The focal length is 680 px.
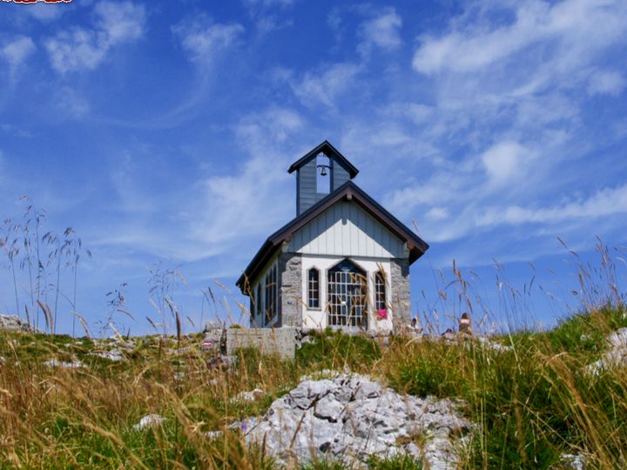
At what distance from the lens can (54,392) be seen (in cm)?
524

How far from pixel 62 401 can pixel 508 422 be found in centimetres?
323

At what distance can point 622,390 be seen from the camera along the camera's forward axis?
473 centimetres

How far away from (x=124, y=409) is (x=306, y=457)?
174cm

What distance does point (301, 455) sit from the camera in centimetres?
426

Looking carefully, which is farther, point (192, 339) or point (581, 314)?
point (192, 339)

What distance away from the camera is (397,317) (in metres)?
6.11

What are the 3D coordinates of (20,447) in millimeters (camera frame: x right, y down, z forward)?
(-1724, 1255, 4020)

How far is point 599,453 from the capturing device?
144 inches

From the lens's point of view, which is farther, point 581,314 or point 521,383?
point 581,314

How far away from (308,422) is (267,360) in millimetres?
2470

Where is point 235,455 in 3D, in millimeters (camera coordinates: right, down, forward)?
(-302, 859, 2632)

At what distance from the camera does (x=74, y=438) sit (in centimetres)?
435

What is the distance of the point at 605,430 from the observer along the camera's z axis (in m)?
4.30

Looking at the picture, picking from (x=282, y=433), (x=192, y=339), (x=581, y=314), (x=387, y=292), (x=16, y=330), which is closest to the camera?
(x=282, y=433)

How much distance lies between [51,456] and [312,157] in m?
24.7

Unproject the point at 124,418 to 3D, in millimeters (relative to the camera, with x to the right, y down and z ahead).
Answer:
(-1393, 1357, 5036)

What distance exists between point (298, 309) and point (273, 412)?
61.0 ft

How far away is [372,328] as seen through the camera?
24.1ft

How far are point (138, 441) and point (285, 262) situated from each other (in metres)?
20.2

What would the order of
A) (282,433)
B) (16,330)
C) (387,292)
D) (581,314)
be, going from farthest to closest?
1. (387,292)
2. (581,314)
3. (16,330)
4. (282,433)

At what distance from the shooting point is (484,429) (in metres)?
4.44
